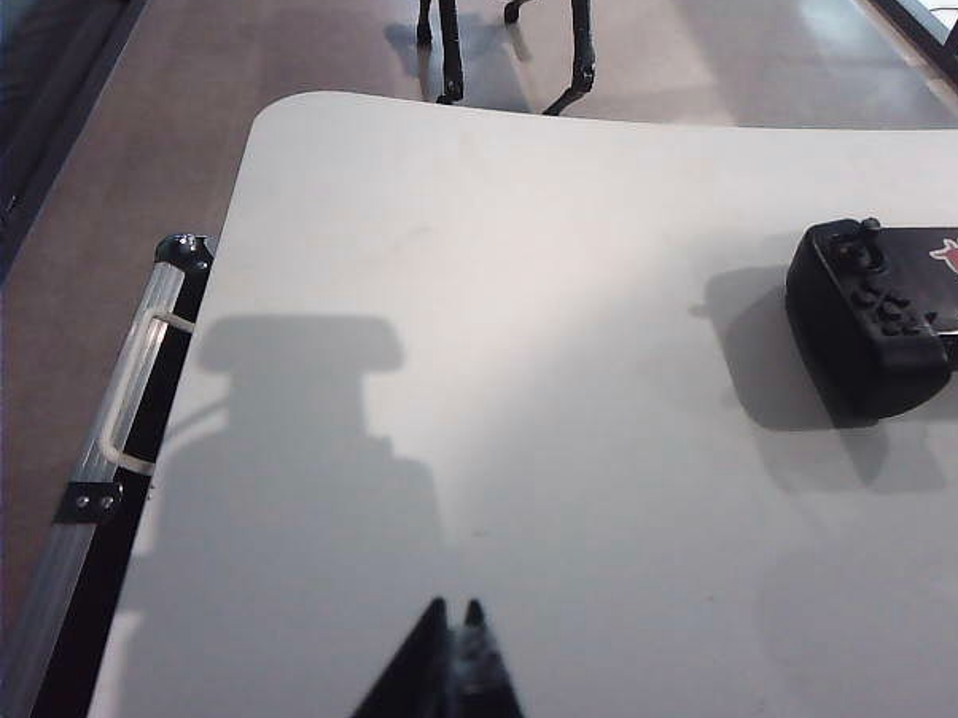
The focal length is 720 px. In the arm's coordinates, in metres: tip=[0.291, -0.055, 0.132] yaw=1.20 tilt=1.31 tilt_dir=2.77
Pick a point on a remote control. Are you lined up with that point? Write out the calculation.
Remote control: pixel (896, 308)
Where the gripper would land if lowered vertically: below the image
Offset right in the image ≈ 0.181 m
Offset up in the image ≈ 0.210 m
Image right, in the arm's axes = (cos(yaw), sin(yaw)) = (cos(1.20), sin(1.20)) = (0.362, 0.932)
Image up, in the arm's axes = (-sin(yaw), cos(yaw)) = (-0.932, 0.362)
Move = offset right × image right + offset up × image up = 0.181 × (0.362, 0.932) + 0.210 × (-0.932, 0.362) = (-0.130, 0.245) m
New position = tip + move = (0.291, -0.055) + (-0.130, 0.245) = (0.161, 0.190) m
Length of the move = √((-0.130)² + 0.245²) = 0.277 m
Lined up (within 0.02 m)? 0.277 ≥ 0.02, so no
